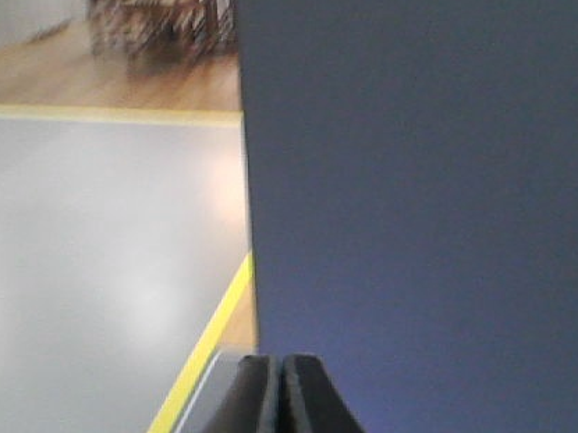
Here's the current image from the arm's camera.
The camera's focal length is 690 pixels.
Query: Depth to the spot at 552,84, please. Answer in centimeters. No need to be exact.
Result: Its depth is about 41 centimeters.
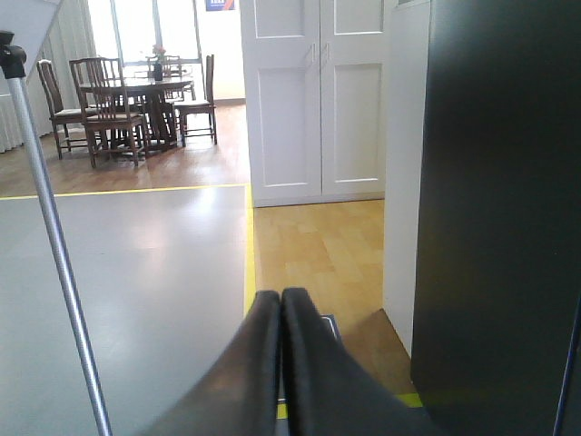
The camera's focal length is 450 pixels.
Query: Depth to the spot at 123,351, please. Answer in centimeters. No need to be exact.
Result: Its depth is about 170 centimeters.
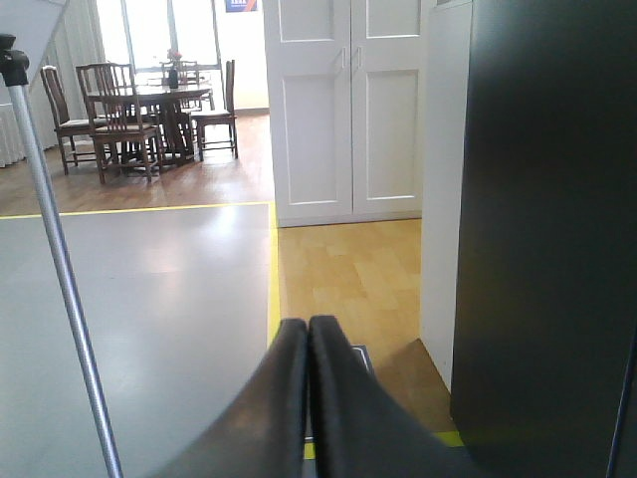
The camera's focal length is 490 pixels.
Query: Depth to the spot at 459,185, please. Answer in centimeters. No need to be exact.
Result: Its depth is about 131 centimeters.
